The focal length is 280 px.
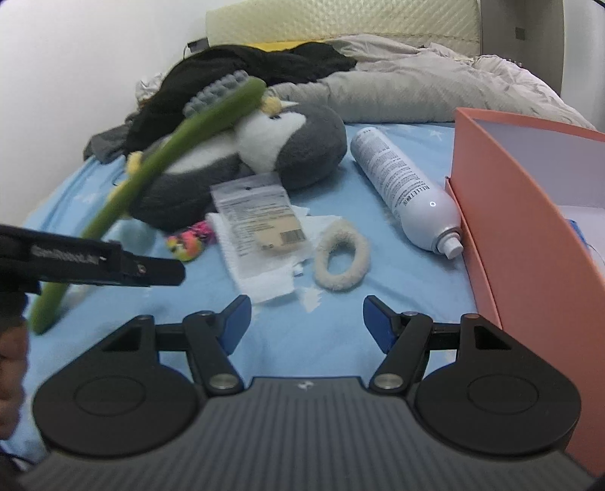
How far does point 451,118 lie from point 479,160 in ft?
1.147

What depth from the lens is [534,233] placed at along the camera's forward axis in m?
0.117

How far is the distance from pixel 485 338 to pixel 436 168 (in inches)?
13.49

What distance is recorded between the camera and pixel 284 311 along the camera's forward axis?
224 millimetres

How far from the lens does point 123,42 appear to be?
1169mm

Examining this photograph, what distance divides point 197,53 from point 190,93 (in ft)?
0.612

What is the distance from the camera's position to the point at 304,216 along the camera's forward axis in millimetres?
310

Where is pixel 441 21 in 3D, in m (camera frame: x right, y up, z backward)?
(0.822, 1.315, -1.212)

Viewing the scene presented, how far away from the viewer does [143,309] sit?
0.227m

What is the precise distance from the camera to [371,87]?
47.9cm

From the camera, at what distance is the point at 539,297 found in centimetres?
10.6

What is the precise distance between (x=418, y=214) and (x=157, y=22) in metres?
2.250

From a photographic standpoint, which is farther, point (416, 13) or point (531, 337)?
point (416, 13)

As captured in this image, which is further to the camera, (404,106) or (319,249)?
(404,106)

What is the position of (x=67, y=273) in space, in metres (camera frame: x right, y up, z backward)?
(-0.108, -0.018, -0.090)

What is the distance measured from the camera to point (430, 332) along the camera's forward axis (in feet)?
0.258

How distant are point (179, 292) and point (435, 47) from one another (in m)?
1.271

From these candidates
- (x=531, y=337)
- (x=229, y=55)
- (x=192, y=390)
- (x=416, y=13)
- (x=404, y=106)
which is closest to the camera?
(x=192, y=390)

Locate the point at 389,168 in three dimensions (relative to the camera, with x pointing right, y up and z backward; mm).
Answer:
(88, 71, -290)

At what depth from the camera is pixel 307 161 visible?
31.1 centimetres

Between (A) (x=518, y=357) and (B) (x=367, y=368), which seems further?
(B) (x=367, y=368)

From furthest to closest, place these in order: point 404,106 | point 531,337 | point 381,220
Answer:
point 404,106
point 381,220
point 531,337

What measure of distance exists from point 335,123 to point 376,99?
212 millimetres
